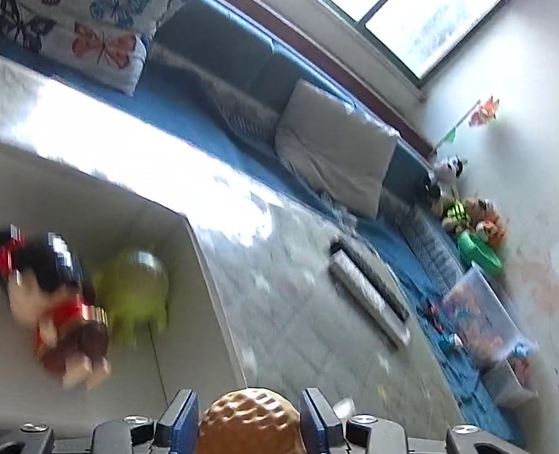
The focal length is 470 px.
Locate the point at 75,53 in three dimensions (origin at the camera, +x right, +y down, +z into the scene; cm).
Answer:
(-62.3, -56.6, 129.1)

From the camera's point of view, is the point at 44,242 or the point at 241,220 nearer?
the point at 44,242

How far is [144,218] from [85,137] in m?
0.19

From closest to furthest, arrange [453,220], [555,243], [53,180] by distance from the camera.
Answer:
[53,180]
[555,243]
[453,220]

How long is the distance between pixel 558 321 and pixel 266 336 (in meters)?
1.94

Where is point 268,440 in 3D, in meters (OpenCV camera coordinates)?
(-0.003, 0.068, 0.137)

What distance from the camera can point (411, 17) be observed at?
280.4cm

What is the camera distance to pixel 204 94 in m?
1.79

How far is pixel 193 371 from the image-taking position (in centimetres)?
27.6

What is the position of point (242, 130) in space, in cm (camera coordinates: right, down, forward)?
(-15.1, -40.1, 189.9)

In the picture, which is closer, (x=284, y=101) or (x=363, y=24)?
(x=284, y=101)

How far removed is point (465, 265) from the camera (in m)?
2.10

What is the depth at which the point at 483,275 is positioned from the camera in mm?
1892

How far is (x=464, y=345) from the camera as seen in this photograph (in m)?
1.82

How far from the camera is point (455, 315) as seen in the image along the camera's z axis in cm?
190.0

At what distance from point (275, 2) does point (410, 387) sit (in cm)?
233.6

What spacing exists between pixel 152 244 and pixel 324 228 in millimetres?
419

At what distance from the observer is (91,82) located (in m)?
1.32

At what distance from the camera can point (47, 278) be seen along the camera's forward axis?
9.12 inches

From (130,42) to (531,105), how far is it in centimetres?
214.0

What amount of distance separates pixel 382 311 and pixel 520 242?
1851 millimetres

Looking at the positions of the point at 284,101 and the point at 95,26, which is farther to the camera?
the point at 284,101

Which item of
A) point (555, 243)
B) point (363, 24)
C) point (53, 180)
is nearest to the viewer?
point (53, 180)
